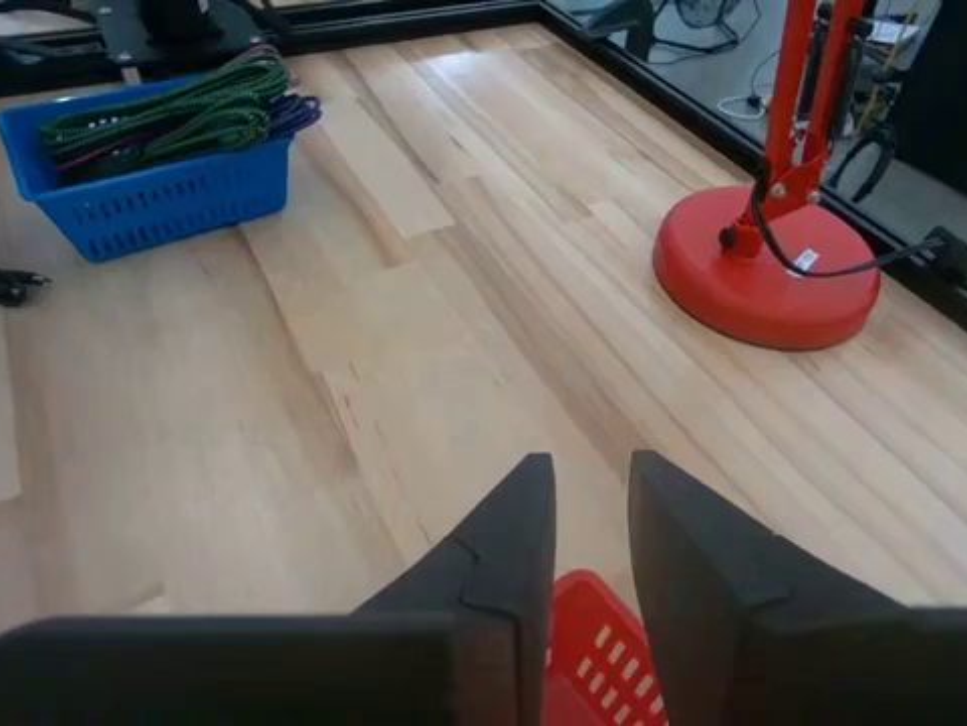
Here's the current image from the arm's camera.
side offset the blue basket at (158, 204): 23.9 cm to the left.
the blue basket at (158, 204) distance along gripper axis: 30.4 cm.
